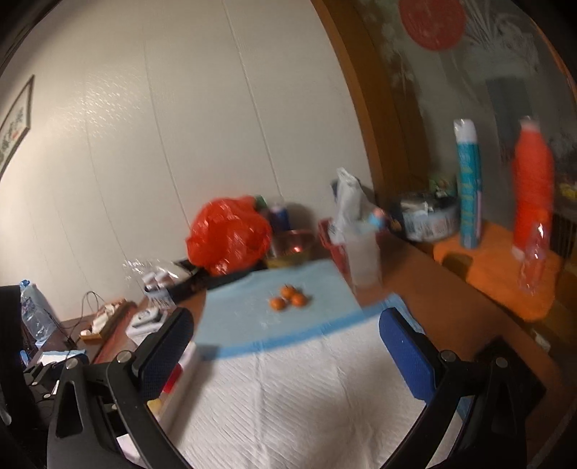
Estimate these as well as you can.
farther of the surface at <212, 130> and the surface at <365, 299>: The surface at <212, 130>.
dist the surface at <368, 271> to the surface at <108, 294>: 1261 mm.
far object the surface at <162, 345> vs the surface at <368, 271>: The surface at <368, 271>.
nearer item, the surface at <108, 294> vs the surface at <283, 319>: The surface at <283, 319>.
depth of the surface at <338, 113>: 765 mm.
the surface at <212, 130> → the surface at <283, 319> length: 709 mm.
